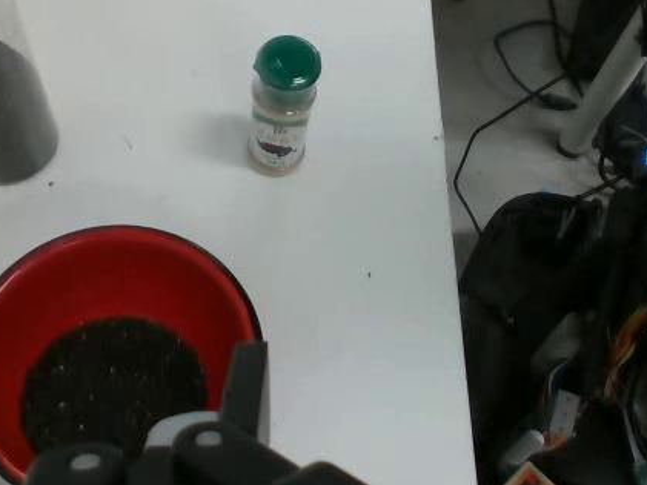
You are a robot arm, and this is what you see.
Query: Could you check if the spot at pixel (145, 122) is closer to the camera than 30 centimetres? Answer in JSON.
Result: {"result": false}
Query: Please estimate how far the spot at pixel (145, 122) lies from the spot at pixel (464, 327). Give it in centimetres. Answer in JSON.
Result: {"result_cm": 54.3}
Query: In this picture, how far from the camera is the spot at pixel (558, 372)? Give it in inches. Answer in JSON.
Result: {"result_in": 35.4}
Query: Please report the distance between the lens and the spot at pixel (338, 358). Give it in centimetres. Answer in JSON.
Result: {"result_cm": 55.7}
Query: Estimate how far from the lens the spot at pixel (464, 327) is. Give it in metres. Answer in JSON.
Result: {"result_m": 1.045}
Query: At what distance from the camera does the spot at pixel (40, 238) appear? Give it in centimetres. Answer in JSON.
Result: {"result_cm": 57.2}
